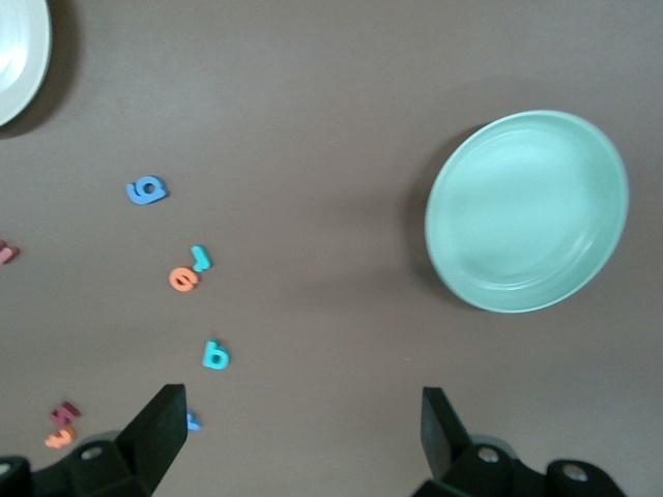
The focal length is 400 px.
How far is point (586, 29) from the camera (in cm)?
36.7
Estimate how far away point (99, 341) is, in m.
0.431
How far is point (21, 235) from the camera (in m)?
0.396
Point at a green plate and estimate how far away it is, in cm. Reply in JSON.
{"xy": [528, 206], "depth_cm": 40.5}
